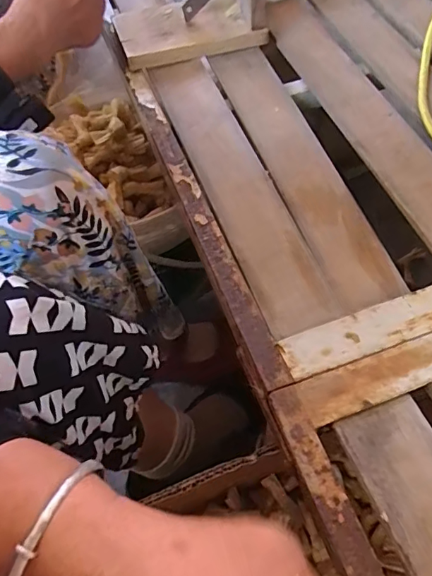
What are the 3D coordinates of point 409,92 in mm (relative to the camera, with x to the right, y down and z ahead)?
(202, -205, 502)

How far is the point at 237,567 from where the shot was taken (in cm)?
19.0

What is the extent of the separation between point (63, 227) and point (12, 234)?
0.117ft

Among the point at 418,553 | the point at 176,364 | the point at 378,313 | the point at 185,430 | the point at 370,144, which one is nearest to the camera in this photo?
the point at 418,553

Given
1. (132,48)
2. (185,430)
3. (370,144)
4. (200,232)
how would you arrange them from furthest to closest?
(185,430) → (132,48) → (370,144) → (200,232)

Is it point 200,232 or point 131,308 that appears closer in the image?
point 200,232

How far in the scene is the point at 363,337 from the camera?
361 mm

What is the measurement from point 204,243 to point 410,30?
380mm

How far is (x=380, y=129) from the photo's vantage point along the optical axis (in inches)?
18.46

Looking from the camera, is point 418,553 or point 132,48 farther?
point 132,48

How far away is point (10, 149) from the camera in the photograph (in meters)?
0.339

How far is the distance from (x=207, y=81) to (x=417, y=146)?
0.225 m

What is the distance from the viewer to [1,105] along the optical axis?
16.04 inches

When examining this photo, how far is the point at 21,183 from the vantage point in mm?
332

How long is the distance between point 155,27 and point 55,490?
0.495m

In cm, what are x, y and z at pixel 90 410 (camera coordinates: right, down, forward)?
(-9.7, 9.4, 38.2)

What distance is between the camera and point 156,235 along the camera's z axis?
575 millimetres

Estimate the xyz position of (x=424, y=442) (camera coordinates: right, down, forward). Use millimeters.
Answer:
(134, 99, 319)

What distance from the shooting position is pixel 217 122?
1.559 ft

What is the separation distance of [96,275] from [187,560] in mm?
266

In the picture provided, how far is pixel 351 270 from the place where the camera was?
40.7 centimetres

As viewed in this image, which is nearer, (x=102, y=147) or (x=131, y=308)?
(x=131, y=308)
